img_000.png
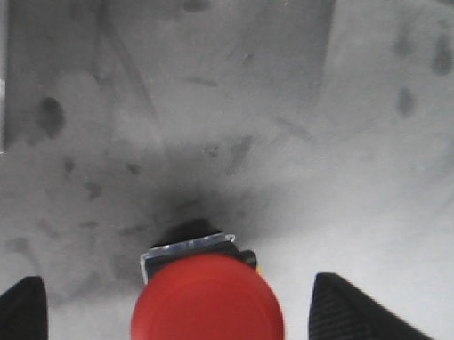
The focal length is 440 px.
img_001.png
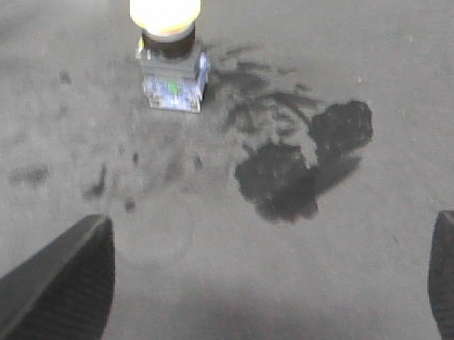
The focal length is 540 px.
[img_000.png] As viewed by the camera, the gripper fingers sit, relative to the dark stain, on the left.
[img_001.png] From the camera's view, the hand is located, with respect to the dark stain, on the right.
